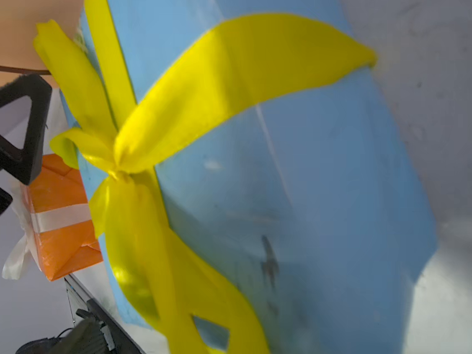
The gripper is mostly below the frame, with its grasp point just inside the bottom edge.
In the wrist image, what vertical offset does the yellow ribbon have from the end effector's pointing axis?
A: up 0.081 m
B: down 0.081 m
A
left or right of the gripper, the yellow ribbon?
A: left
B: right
B
